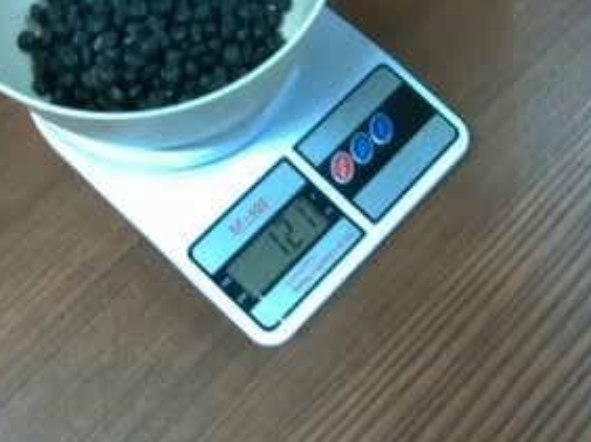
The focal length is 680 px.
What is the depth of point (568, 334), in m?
0.333
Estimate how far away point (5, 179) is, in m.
0.351
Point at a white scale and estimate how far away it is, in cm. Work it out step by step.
Pixel: (267, 206)
Endpoints: (150, 239), (353, 30)
Size in pixels = sqrt((353 - 150)**2 + (239 - 30)**2) = 291 px
Real size ~ 14.9 cm
Depth = focal length * real size / size in pixels = 680 * 14.9 / 291 = 34.8 cm
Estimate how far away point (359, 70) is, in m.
0.347
